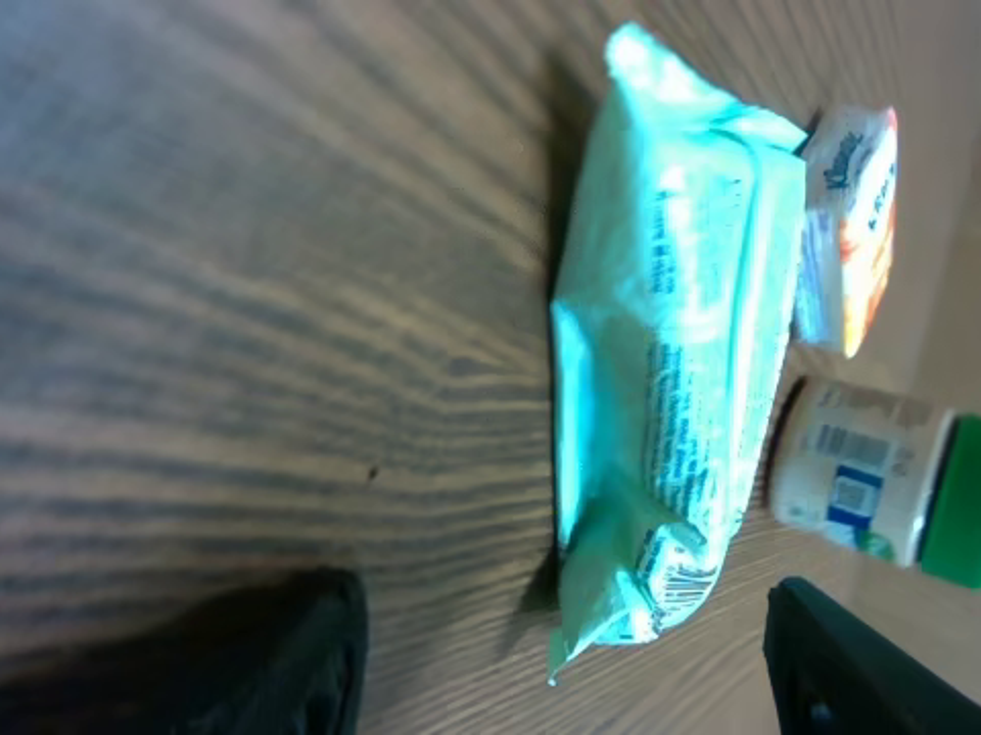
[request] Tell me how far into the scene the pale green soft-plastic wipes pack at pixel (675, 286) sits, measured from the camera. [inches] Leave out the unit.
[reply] 4.2
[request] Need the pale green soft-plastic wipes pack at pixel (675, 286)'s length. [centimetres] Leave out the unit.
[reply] 10.4
